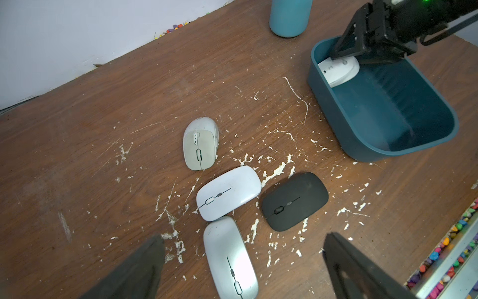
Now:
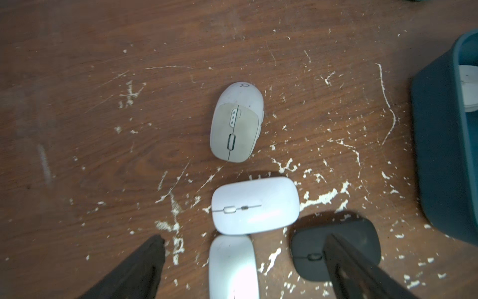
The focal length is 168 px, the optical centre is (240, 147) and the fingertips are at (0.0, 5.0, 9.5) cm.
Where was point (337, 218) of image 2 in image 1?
[291, 181]
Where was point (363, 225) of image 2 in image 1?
[306, 176]
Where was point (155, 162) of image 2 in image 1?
[150, 192]
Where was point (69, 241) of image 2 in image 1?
[92, 278]
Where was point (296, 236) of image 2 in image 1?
[263, 202]
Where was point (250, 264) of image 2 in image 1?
[237, 237]
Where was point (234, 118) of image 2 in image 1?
[196, 138]
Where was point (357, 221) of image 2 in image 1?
[301, 175]
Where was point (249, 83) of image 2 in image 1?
[204, 117]
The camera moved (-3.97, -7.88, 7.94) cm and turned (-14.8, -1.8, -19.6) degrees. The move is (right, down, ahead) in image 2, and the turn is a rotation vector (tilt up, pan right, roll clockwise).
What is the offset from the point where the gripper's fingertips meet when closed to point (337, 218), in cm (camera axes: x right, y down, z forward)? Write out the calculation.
Match in image 1: (291, 181)
Lens distortion: small
Corrected for the turn = (291, 181) rotated by (14.8, 1.8, 19.6) degrees = (288, 154)
Shift in y = 154 - 218 = -64 px
Pixels from centre = 154 - 147 = 7 px
Depth = (focal length * move down - pixels from centre * move ahead) / shift = (168 * (-7.88) - 7 * 7.94) / (-64) = (-1323.84 - 55.58) / (-64) = -1379.42 / (-64) = 21.6 cm
Right of the camera ~ 12.5 cm
Down from the camera ~ 8.6 cm
Offset = (right, down, depth) - fingertips = (12.5, 8.6, 21.6) - (0.0, 5.0, 9.5) = (12.5, 3.6, 12.1) cm
Would the fingertips close on that exact spot? no
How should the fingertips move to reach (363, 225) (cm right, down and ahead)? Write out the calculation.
Match in image 1: (306, 176)
Lens distortion: small
Corrected for the turn = (306, 176) rotated by (14.8, 1.8, 19.6) degrees = (304, 154)
Shift in y = 154 - 225 = -71 px
Pixels from centre = 154 - 147 = 7 px
Depth = (focal length * move down - pixels from centre * move ahead) / shift = (168 * (-7.88) - 7 * 7.94) / (-71) = (-1323.84 - 55.58) / (-71) = -1379.42 / (-71) = 19.4 cm
Right of the camera ~ 14.2 cm
Down from the camera ~ 8.5 cm
Offset = (right, down, depth) - fingertips = (14.2, 8.5, 19.4) - (0.0, 5.0, 9.5) = (14.2, 3.5, 9.9) cm
Would the fingertips close on that exact spot? no
